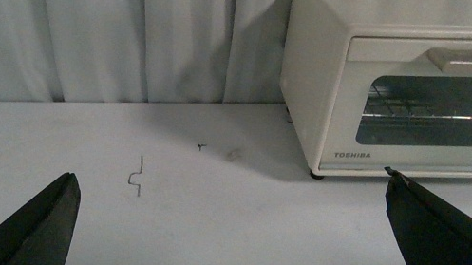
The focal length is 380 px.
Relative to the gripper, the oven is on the right.
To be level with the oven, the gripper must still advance 246 mm.
